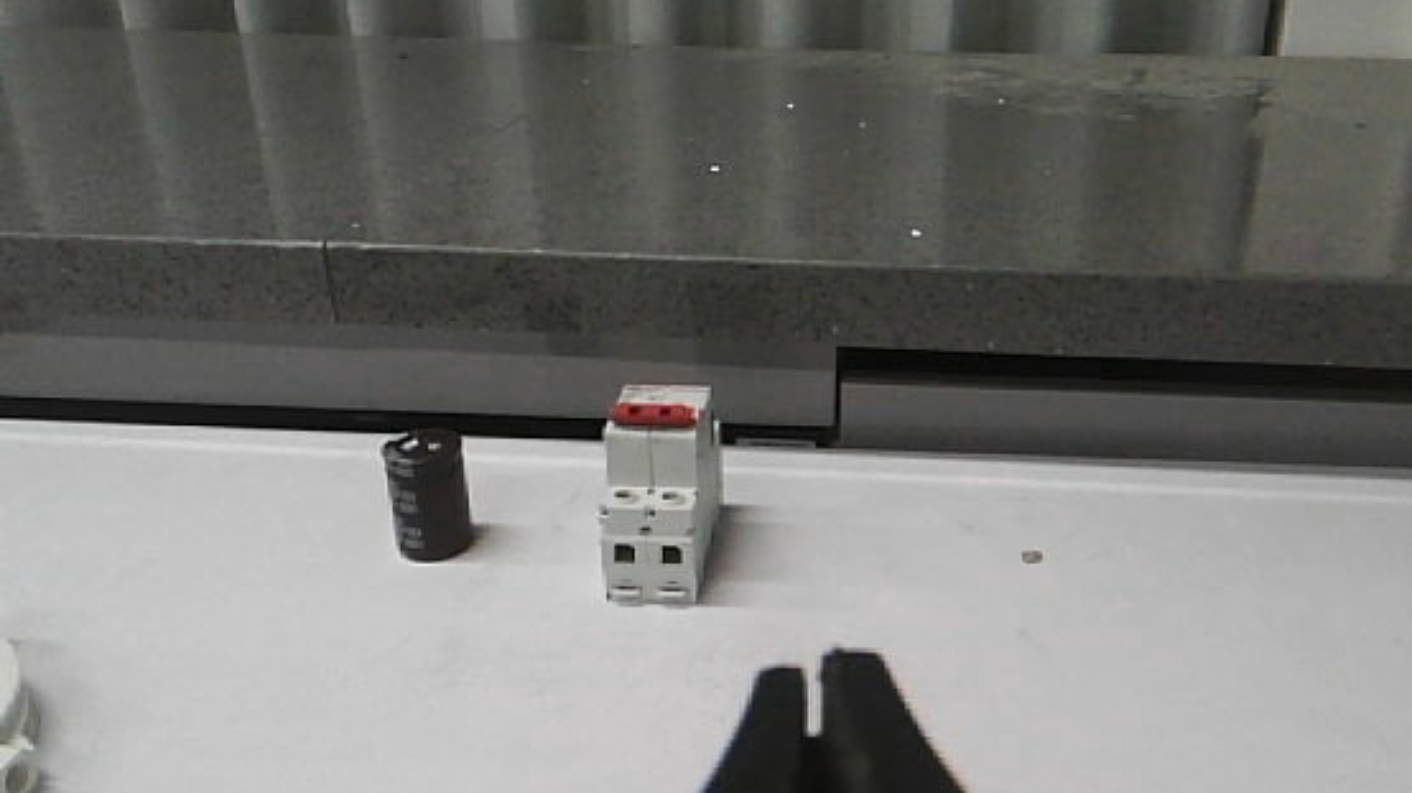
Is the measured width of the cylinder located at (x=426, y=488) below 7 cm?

Yes.

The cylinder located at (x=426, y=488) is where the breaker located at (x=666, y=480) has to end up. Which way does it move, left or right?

Left.

